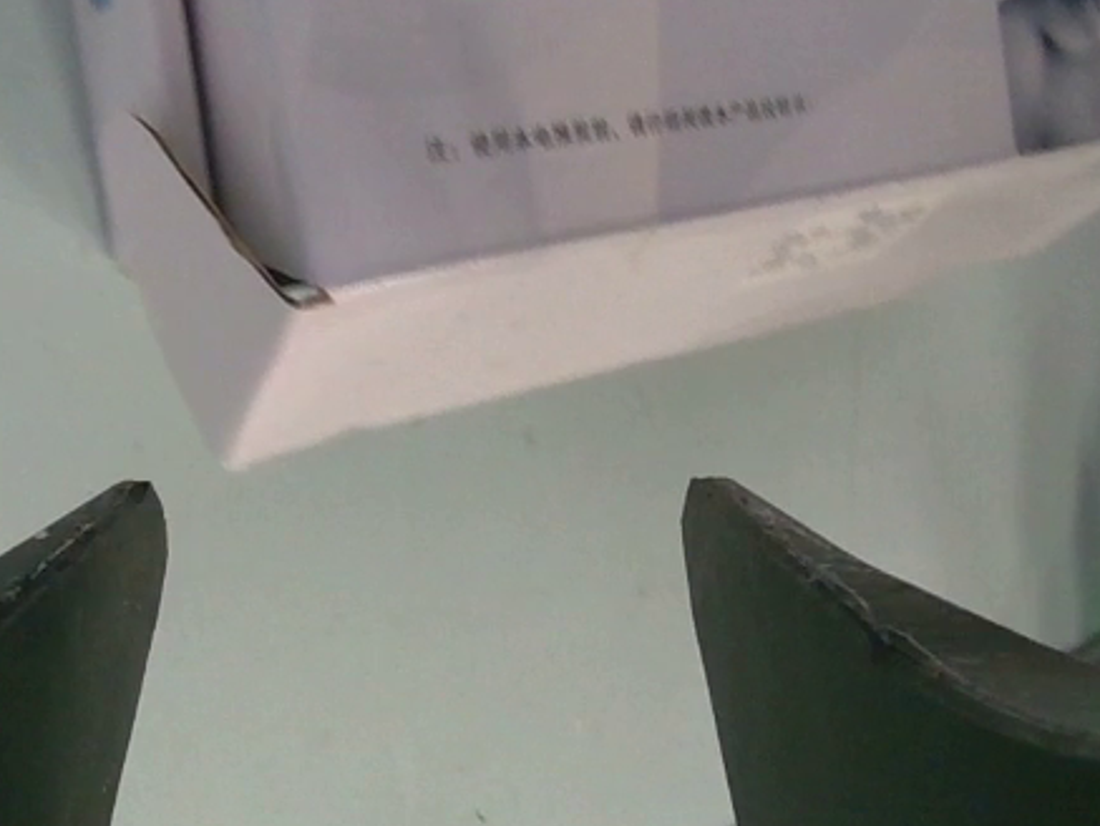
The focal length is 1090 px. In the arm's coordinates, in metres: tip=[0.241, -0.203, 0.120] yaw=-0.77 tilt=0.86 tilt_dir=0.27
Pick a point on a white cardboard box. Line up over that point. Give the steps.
White cardboard box: at (310, 363)
Where the gripper would land: (268, 435)
Offset right in the image: about 0.001 m
Offset up in the image: about 0.015 m
Image right, in the arm's axes = (cos(yaw), sin(yaw)) = (cos(-0.77), sin(-0.77)) = (0.718, -0.696)
Image up, in the arm's axes = (-sin(yaw), cos(yaw)) = (0.696, 0.718)
Move = offset right * image right + offset up * image up = 0.001 * (0.718, -0.696) + 0.015 * (0.696, 0.718) = (0.011, 0.010) m
Target = tip + move = (0.241, -0.203) + (0.011, 0.010) = (0.252, -0.193) m
Distance to move = sqrt(0.011^2 + 0.010^2) = 0.015 m
Already lined up (within 0.02 m)? 0.015 < 0.02, so yes
